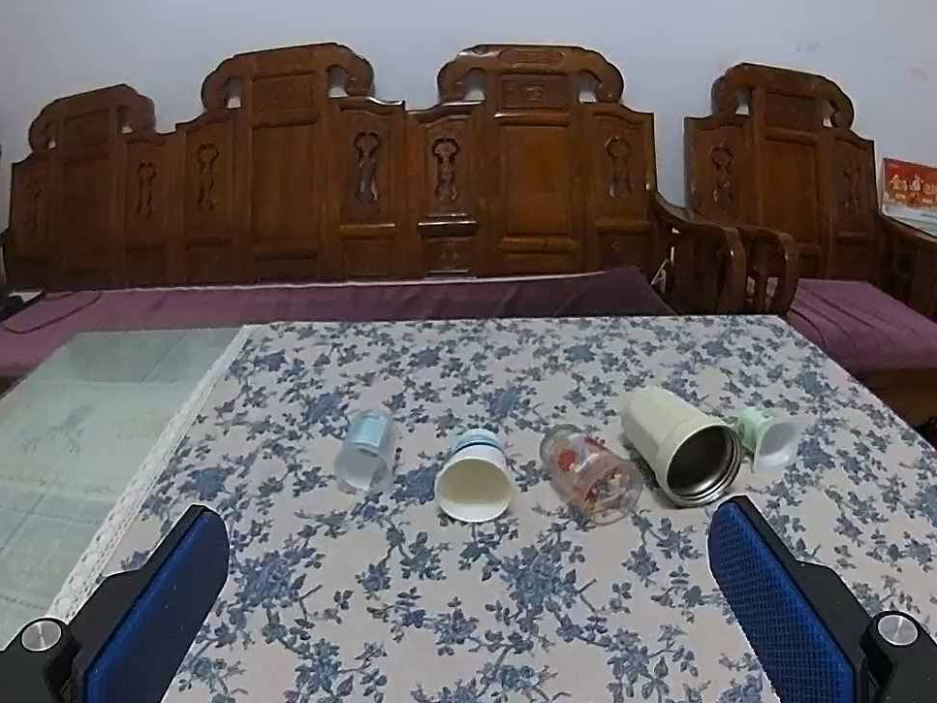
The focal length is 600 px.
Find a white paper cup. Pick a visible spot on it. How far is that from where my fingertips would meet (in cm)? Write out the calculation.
Where the fingertips would meet: at (469, 493), depth ~ 13.1 cm
White paper cup: at (473, 487), depth ~ 54.1 cm
Ahead = object depth - fingertip depth = 54.1 - 13.1 = 41.0 cm
Right of the fingertips ~ 0.3 cm
Down from the fingertips ~ 10.3 cm
Distance = sqrt(ahead**2 + right**2 + down**2) = sqrt(41.0**2 + 0.3**2 + 10.3**2) = 42.3 cm
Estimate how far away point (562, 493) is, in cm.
58.6
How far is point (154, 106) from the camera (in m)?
1.575
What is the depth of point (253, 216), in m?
1.615
